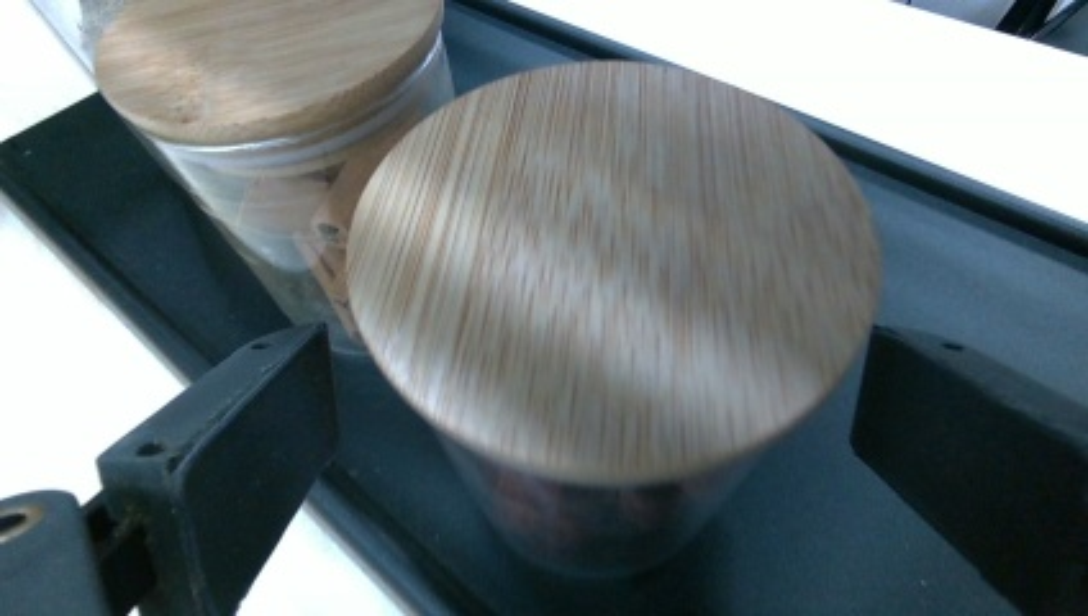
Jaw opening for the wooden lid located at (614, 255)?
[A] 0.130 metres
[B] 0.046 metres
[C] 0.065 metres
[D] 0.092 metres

C

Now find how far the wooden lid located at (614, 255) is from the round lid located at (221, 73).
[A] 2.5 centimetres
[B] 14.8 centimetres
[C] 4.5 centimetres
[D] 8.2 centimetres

D

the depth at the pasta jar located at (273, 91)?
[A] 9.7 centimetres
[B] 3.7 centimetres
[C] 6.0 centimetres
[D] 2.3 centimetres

A

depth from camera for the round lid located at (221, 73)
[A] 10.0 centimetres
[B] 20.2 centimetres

A

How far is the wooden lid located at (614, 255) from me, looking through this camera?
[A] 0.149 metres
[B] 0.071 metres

B

